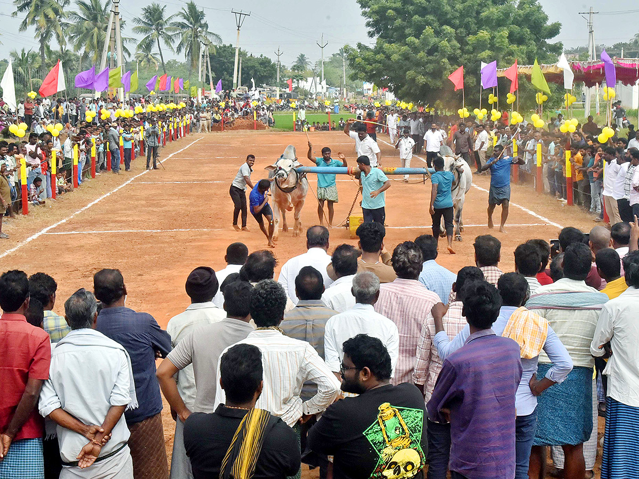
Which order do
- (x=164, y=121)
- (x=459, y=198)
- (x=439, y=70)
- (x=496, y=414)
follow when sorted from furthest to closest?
(x=164, y=121), (x=439, y=70), (x=459, y=198), (x=496, y=414)

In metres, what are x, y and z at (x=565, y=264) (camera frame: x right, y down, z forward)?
(1.81, 0.18, 5.16)

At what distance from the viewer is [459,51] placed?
29688 mm

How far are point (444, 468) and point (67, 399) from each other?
7.84 ft

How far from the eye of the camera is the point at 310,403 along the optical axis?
161 inches

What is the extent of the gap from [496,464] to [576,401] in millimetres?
1242

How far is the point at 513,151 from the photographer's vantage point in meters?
22.2

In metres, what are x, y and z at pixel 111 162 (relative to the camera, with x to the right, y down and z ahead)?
(-7.54, -2.79, 25.36)

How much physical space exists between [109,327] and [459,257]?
879cm

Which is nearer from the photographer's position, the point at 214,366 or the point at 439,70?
the point at 214,366

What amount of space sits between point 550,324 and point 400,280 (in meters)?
1.13

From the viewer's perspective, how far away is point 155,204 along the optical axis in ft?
62.5

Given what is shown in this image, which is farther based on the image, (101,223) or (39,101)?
(39,101)

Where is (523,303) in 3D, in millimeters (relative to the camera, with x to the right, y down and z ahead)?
(1430, 451, 4910)

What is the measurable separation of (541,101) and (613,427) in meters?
20.6

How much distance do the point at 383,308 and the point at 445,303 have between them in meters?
1.07

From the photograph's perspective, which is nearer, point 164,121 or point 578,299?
point 578,299

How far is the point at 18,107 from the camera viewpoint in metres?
31.7

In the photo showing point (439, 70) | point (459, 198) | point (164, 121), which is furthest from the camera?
point (164, 121)

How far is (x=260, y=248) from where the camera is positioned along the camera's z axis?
13.3 metres

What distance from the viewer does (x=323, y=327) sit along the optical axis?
479 centimetres

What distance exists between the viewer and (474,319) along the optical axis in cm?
401

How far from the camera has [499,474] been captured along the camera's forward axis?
3955mm
